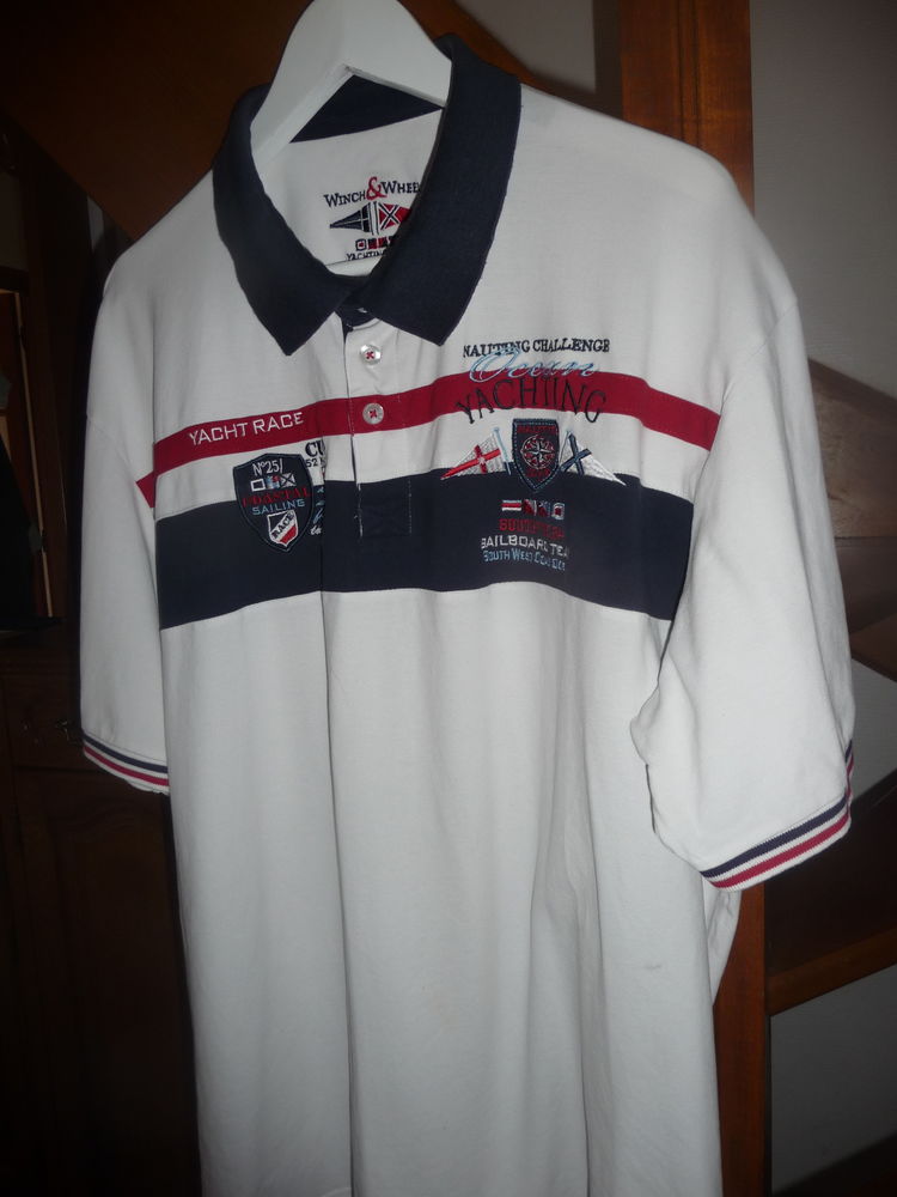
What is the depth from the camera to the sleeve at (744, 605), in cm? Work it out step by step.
Edges: (740, 350), (788, 870)
True span across the view ≈ 30.5 cm
Span in the image = √((788 − 740)² + (870 − 350)²) = 522 px
Focal length ≈ 970 px
Distance from the camera = focal length × true span ÷ span in the image = 970 × 30.5 ÷ 522 = 56.7 cm
